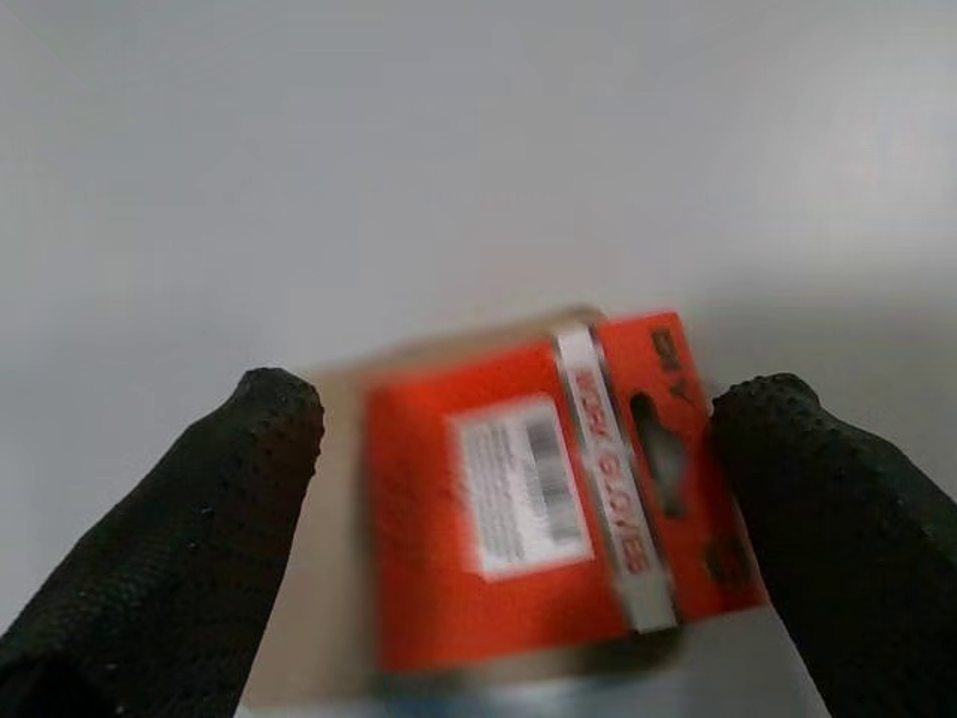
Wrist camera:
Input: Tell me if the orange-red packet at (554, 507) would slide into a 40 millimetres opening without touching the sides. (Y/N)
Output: N
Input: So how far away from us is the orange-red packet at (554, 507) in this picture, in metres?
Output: 0.104
